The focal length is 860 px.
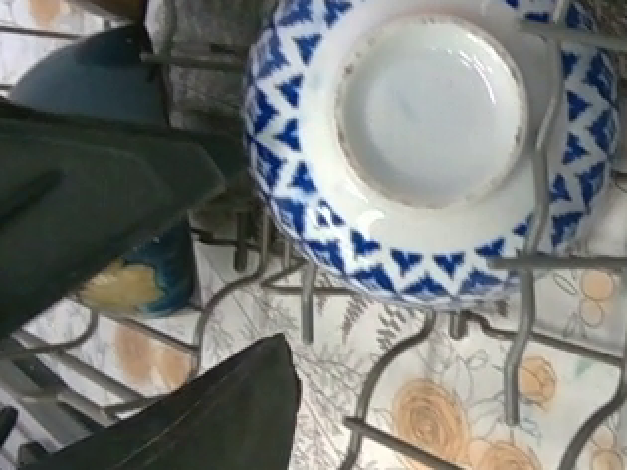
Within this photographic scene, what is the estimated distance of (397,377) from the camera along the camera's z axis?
345 mm

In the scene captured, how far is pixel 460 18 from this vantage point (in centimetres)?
20.6

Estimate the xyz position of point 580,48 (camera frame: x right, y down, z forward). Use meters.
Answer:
(0.069, -0.049, 0.217)

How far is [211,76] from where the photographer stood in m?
0.42

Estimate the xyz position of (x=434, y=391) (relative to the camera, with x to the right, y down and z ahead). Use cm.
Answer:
(4.7, 6.0, 33.0)

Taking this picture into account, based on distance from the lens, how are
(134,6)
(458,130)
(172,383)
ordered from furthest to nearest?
(172,383), (134,6), (458,130)

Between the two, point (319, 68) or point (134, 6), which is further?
point (134, 6)

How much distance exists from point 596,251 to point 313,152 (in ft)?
0.34

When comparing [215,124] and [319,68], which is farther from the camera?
[215,124]

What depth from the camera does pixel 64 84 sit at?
34.1 centimetres

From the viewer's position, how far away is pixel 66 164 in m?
0.22

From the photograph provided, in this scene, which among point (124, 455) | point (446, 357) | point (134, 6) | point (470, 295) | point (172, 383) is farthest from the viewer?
point (172, 383)

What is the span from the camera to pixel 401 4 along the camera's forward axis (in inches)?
8.50

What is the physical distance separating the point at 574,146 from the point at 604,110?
0.050 ft

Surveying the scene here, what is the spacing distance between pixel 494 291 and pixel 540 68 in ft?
0.21

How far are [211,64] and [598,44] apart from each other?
0.23 m

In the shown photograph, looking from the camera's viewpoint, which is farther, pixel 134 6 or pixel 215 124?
pixel 215 124

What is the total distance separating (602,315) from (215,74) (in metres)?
0.23

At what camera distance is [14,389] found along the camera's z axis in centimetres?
60.3

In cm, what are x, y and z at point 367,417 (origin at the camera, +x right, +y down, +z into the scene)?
(2.3, 7.6, 36.0)

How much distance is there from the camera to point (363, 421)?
1.178 feet

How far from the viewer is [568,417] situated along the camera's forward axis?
0.930 feet

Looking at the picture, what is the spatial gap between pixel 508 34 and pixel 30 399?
47.0cm
